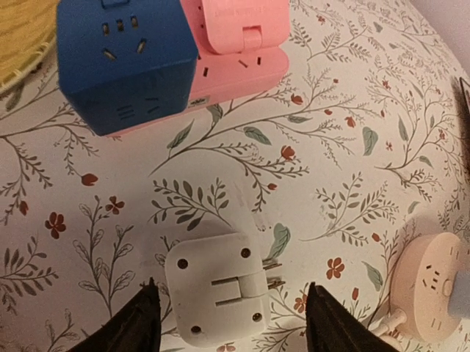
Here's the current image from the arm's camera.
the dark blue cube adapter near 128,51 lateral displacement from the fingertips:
4 cm left
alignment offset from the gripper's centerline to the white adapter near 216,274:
1 cm left, then 2 cm down
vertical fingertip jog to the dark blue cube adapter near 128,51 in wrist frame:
9 cm up
